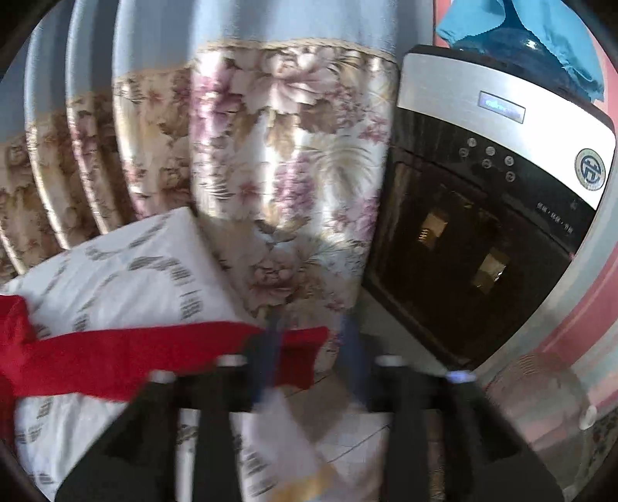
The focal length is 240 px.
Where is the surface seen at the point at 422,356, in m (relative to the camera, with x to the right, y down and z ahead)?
(0.250, 0.227, 0.447)

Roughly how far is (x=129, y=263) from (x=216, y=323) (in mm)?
163

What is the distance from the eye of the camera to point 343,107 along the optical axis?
31.2cm

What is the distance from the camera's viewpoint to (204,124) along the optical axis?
0.29 meters

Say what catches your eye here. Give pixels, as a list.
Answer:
- black-and-silver water dispenser [483, 216]

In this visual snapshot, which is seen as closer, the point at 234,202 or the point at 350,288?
the point at 234,202

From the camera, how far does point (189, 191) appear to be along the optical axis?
0.47 metres

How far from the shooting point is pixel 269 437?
0.12m

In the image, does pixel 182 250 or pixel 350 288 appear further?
pixel 350 288

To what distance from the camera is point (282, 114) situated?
321 mm

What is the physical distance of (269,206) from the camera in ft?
1.33

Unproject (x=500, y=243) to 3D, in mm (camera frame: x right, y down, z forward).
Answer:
(299, -18, 284)

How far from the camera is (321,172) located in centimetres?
36.8

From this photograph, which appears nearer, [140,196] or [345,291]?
[140,196]

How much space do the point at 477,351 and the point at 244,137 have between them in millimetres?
576

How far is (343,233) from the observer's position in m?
0.44

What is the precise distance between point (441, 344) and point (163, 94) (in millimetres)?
772

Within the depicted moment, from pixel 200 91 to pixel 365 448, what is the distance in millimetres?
998
